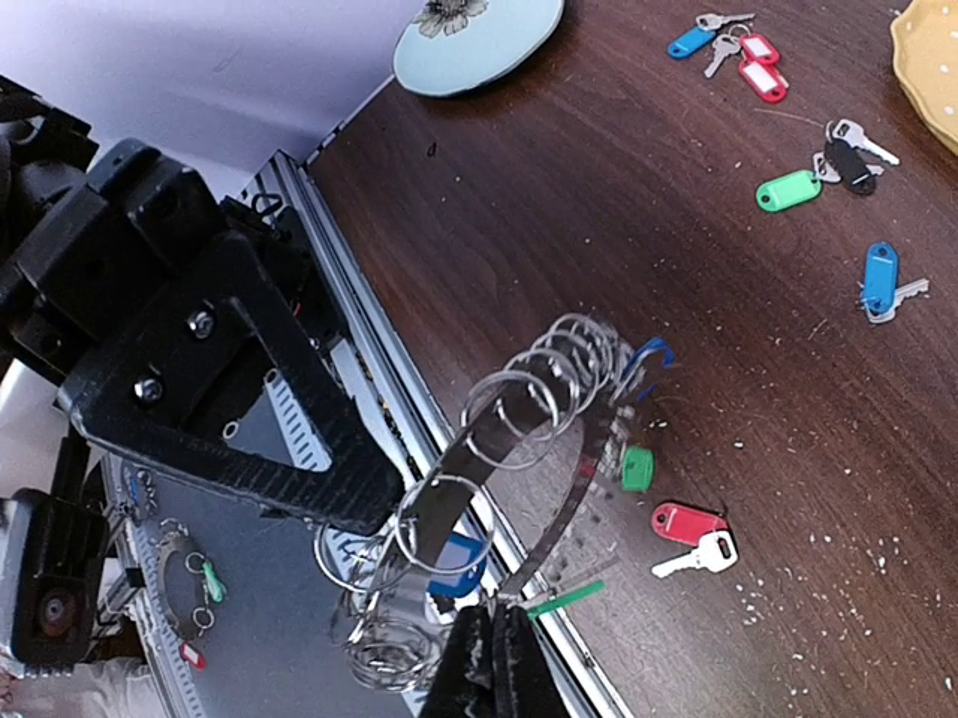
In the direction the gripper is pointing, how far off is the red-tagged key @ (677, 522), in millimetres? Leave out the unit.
158
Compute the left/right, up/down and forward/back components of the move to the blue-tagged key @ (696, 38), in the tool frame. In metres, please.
right: 0.177 / up: 0.196 / forward: 0.364
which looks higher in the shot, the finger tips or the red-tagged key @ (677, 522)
the red-tagged key @ (677, 522)
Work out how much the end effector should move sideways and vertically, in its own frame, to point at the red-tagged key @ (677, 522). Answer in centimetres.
right: 11.5 / down: 12.0
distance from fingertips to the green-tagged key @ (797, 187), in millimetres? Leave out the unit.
334
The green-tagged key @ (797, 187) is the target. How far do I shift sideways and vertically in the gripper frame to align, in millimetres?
right: 210 / up: 77
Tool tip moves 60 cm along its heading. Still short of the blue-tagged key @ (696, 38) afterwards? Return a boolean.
false
